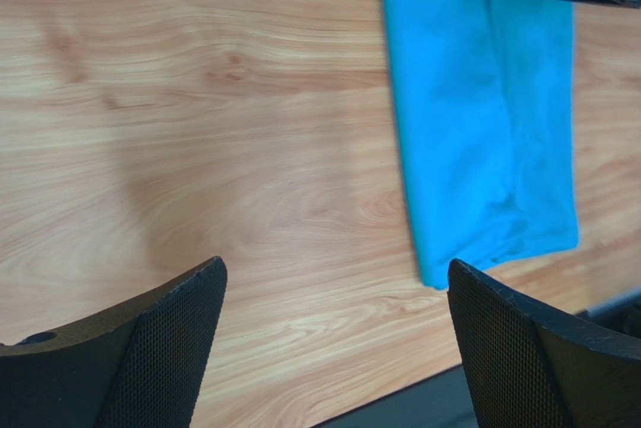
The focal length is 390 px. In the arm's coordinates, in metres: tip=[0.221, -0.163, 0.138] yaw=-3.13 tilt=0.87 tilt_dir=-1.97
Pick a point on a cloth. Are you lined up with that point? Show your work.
Cloth: at (478, 51)
Where the gripper would land if it went straight down: (256, 227)
Offset right in the image ≈ 0.193 m
Offset up in the image ≈ 0.145 m
Image right, in the arm's axes = (cos(yaw), sin(yaw)) = (cos(-3.13), sin(-3.13)) = (-1.000, -0.012)
Image up, in the arm's axes = (-sin(yaw), cos(yaw)) = (0.012, -1.000)
Move = offset right · image right + offset up · image up = 0.193 · (-1.000, -0.012) + 0.145 · (0.012, -1.000) = (-0.191, -0.147) m
Target = tip + move = (0.221, -0.163) + (-0.191, -0.147) = (0.030, -0.310) m
Length of the move = √((-0.191)² + (-0.147)²) = 0.241 m
Lined up (within 0.02 m)? 0.241 ≥ 0.02, so no
